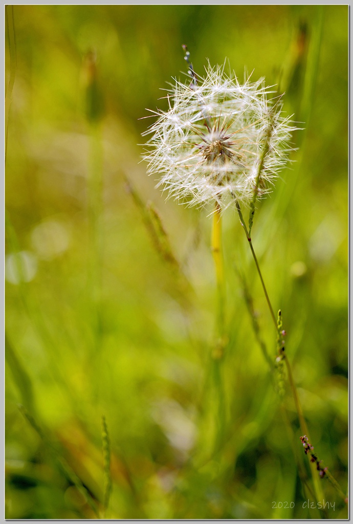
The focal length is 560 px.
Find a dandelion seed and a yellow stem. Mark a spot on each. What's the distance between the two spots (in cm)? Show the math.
Dandelion seed: pixel (219, 139), depth ~ 13.7 cm
Yellow stem: pixel (218, 266), depth ~ 15.1 cm
Gap across the image ~ 3.1 cm
Depth gap = 15.1 - 13.7 = 1.4 cm
Total distance = sqrt(gap across the image**2 + depth gap**2) = sqrt(3.1**2 + 1.4**2) = 3.4 cm
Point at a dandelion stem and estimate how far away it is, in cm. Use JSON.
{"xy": [219, 327], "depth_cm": 17.1}
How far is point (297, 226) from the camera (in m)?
0.24
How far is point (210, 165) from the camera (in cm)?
13.6
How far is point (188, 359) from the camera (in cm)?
22.8
